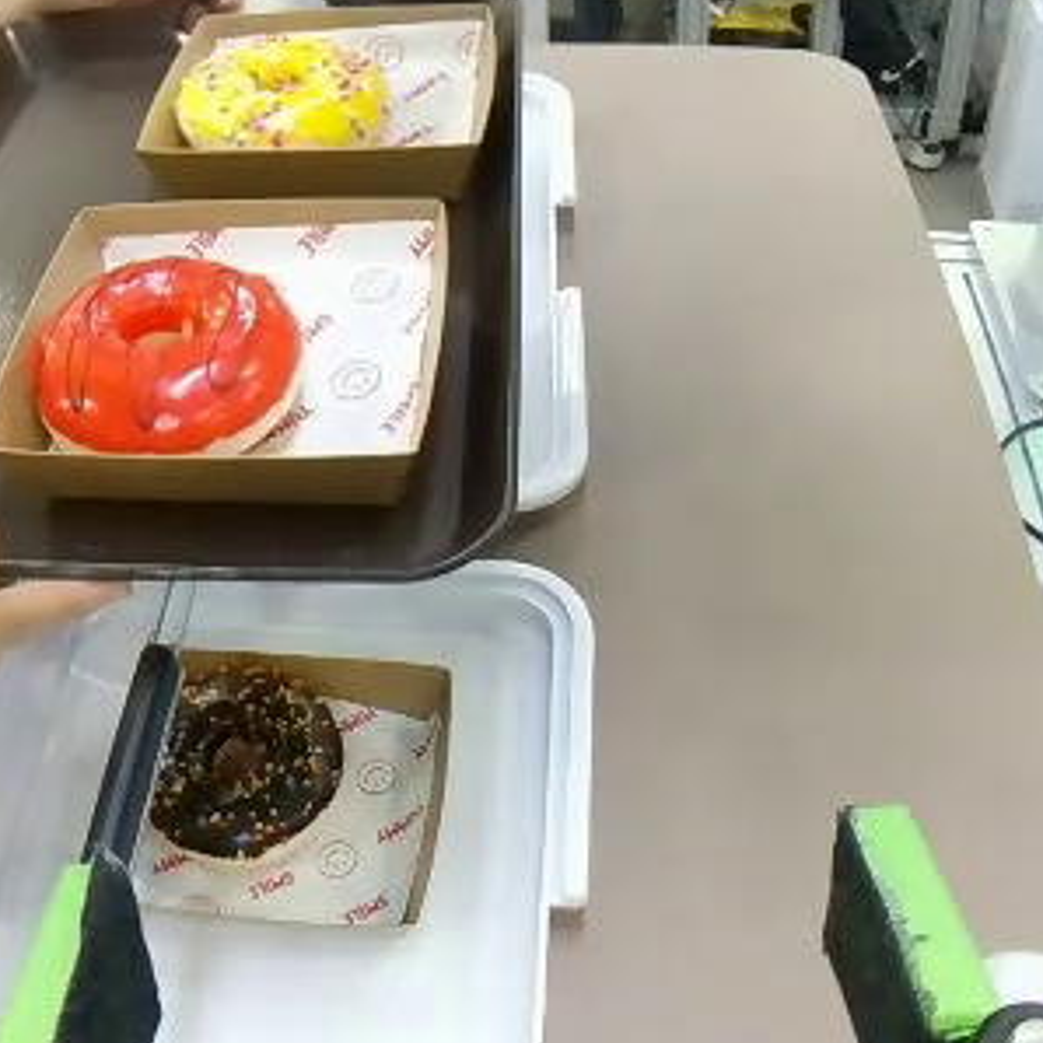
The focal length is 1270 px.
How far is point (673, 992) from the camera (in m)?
0.488
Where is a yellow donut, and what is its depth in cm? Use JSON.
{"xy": [295, 89], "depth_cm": 52.2}
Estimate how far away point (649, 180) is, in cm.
88.3
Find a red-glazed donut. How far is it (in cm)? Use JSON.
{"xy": [173, 358], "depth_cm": 41.5}
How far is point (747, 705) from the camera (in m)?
0.581
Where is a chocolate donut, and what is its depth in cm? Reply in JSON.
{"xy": [257, 761], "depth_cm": 54.7}
